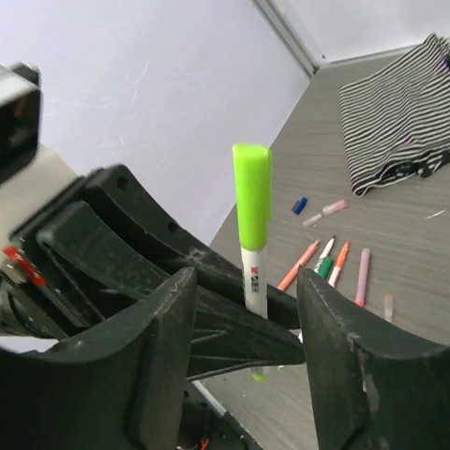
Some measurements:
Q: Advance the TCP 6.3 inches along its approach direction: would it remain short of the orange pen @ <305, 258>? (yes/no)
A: yes
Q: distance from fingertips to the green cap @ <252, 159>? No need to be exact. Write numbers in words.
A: two inches
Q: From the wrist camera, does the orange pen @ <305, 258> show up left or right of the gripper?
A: right
